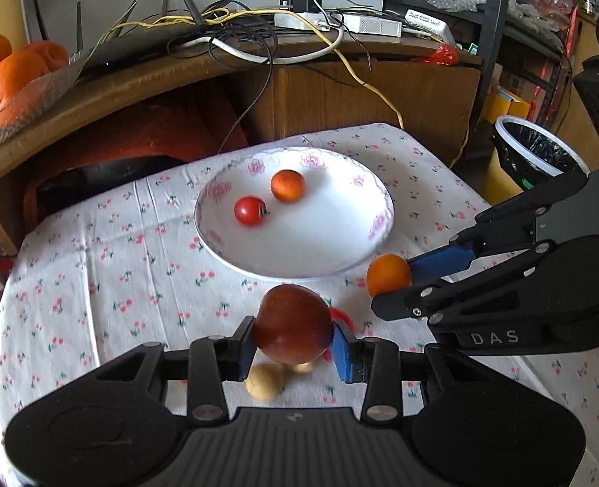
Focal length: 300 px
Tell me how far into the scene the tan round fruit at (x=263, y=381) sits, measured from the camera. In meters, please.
0.172 m.

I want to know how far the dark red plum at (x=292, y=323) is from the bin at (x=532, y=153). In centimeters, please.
56.0 cm.

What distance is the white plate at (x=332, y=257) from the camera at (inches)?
10.1 in.

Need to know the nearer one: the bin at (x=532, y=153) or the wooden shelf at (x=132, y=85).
The wooden shelf.

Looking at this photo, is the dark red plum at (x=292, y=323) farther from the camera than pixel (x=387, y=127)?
No.

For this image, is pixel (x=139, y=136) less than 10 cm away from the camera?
No.

